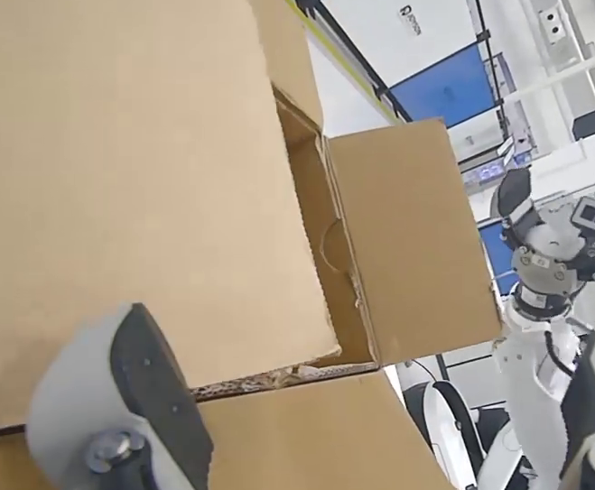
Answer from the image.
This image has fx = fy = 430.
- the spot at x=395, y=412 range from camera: 31.6 cm.
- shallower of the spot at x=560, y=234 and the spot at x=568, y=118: The spot at x=560, y=234.
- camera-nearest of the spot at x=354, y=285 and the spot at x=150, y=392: The spot at x=150, y=392.
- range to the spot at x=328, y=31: 344.6 cm.
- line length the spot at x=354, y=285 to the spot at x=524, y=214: 19.7 cm.
